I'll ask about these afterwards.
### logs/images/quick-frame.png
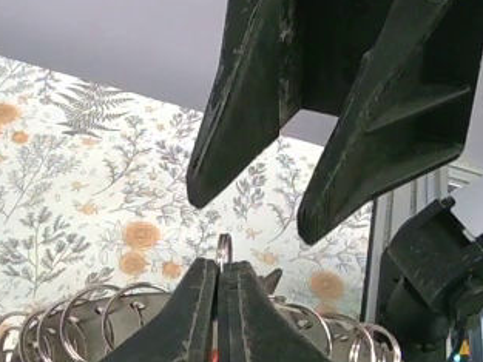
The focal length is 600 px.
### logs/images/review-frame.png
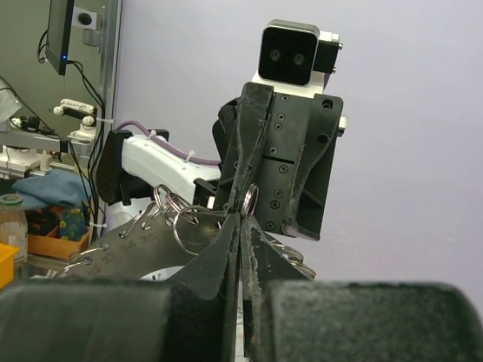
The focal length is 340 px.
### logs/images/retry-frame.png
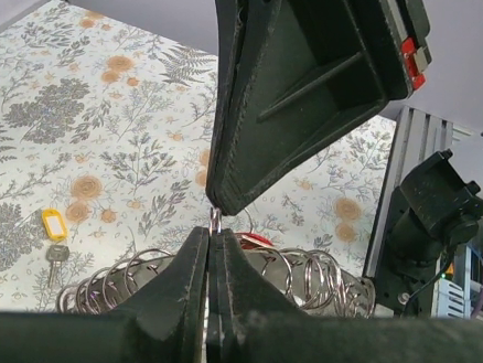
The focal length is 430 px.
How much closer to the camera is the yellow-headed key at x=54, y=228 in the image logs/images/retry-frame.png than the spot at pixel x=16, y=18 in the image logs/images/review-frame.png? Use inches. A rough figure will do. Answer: 64
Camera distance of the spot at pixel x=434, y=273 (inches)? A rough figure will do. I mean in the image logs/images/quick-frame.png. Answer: 20
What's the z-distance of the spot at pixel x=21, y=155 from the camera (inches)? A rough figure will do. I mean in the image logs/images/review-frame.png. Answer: 51
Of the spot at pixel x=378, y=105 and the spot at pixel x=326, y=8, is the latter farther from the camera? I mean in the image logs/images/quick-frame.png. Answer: yes
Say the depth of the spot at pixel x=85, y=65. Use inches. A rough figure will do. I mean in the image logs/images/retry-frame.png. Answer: 28
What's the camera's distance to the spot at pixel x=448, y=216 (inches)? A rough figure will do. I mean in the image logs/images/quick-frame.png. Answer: 20
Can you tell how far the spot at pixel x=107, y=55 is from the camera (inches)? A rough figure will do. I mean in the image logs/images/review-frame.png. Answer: 28
